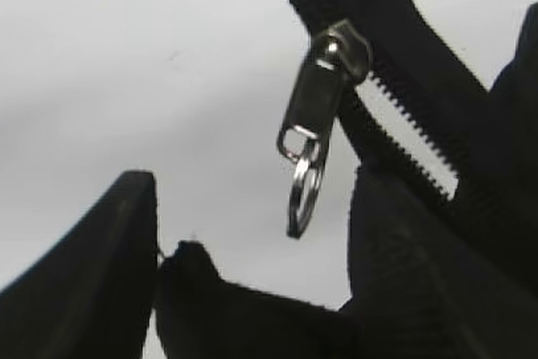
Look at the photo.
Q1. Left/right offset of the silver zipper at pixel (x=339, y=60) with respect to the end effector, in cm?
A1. right 1.5

